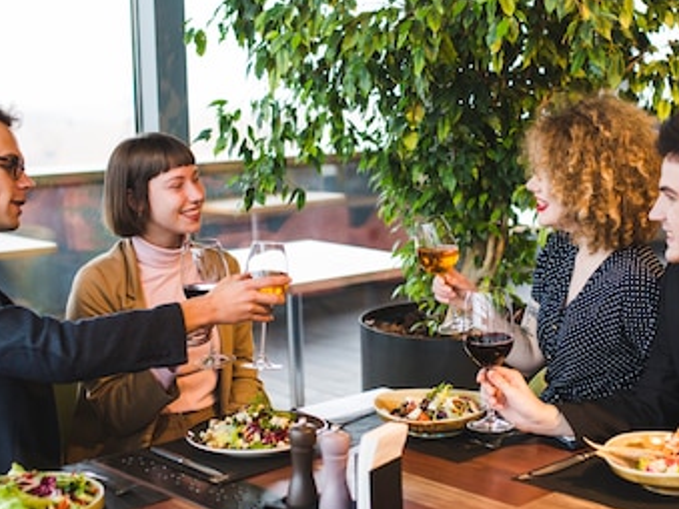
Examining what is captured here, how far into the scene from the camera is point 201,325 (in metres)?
2.45

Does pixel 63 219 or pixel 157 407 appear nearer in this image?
pixel 157 407

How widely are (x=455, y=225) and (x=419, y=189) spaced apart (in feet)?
0.59

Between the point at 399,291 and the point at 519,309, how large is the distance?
1.71ft

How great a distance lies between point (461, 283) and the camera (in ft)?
9.60

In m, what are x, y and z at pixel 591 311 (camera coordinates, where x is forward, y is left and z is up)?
(2.86, -0.59, -0.13)

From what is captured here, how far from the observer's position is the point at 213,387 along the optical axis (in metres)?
3.31

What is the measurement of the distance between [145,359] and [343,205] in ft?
9.83

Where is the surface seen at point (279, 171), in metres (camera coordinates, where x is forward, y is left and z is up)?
(4.27, 0.21, 0.29)

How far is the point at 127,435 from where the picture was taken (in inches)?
121

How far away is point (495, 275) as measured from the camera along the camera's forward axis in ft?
14.4

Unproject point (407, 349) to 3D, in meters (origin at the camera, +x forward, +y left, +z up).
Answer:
(4.25, -0.24, -0.33)

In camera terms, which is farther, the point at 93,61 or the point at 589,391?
the point at 93,61

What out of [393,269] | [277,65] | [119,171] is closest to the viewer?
[119,171]

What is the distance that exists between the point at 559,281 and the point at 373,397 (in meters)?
0.60

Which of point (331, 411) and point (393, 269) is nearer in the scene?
point (331, 411)

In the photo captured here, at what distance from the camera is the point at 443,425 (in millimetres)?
2491

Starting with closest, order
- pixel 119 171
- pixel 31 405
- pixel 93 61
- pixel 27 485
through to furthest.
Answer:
pixel 27 485 < pixel 31 405 < pixel 119 171 < pixel 93 61

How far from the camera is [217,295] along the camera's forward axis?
242cm

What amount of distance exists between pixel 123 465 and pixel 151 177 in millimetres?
1032

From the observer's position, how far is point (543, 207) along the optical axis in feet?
9.87

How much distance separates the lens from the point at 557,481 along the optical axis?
2.21m

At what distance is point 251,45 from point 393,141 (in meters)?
0.58
